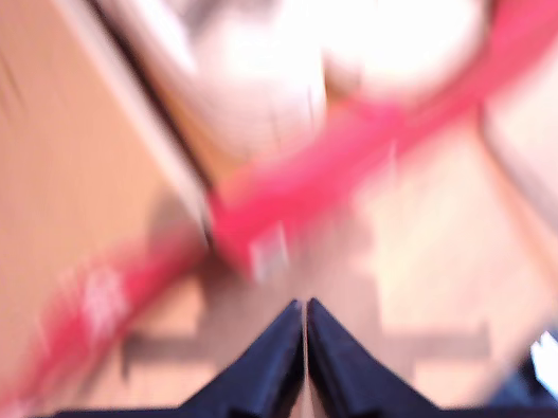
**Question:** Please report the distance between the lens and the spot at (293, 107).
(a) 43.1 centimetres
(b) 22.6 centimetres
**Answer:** b

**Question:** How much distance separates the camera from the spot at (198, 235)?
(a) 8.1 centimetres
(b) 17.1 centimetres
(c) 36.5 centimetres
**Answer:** b

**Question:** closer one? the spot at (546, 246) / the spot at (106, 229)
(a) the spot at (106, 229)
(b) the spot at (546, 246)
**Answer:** a

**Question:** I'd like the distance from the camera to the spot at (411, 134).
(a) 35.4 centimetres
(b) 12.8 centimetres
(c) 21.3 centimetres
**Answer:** c

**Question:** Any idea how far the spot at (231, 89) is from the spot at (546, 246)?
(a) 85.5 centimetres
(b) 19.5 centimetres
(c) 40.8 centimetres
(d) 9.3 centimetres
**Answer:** b

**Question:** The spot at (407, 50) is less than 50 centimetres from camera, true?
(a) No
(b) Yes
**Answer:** b

